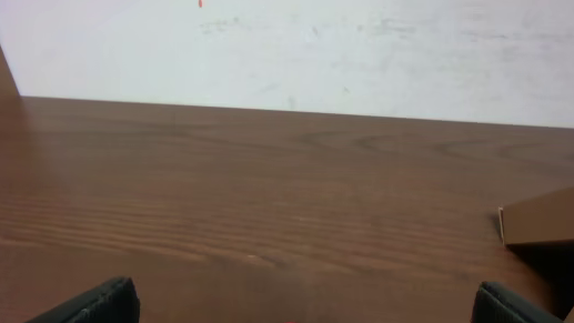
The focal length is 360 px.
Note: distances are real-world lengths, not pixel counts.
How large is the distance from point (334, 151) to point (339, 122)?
99mm

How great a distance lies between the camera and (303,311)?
0.285m

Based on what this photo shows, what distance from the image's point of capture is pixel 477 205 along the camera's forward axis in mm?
403

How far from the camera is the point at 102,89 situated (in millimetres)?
656

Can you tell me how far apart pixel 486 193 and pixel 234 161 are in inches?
12.61

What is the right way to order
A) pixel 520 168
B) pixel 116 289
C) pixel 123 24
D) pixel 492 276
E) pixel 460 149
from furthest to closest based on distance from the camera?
pixel 123 24, pixel 460 149, pixel 520 168, pixel 492 276, pixel 116 289

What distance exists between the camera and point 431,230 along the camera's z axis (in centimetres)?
36.8

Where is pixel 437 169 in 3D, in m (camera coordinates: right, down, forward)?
(0.201, 0.010, 0.471)

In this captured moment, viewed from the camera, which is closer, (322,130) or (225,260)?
(225,260)

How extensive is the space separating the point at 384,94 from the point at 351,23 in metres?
0.127

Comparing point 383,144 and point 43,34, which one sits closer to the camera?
point 383,144

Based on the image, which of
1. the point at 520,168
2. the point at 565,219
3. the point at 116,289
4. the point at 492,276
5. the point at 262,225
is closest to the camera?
the point at 116,289

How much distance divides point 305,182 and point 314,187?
1.4 centimetres

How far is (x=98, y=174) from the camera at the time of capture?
1.499ft

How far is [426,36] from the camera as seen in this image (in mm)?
539

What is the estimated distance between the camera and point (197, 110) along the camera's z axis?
0.631 metres

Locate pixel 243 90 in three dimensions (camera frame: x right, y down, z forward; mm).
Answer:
(-73, -121, 623)

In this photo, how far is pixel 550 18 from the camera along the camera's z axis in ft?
1.661

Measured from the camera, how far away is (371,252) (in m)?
0.341

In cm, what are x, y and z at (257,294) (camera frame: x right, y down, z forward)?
(-2.5, 11.2, 30.0)

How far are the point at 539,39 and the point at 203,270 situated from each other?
565mm

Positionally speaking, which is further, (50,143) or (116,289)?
(50,143)

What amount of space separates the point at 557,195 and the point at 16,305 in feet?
1.449
